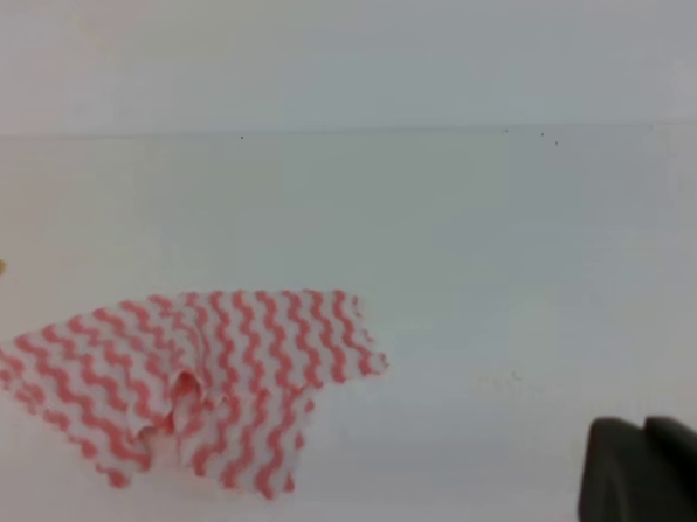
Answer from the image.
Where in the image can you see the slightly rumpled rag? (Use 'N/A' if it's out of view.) (x=195, y=376)
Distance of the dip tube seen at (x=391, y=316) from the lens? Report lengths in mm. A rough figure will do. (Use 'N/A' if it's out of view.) N/A
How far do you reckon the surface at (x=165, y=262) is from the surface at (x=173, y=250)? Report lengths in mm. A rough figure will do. 12 millimetres
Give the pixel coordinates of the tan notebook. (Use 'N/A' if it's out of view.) N/A
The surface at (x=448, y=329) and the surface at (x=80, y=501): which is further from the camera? the surface at (x=448, y=329)
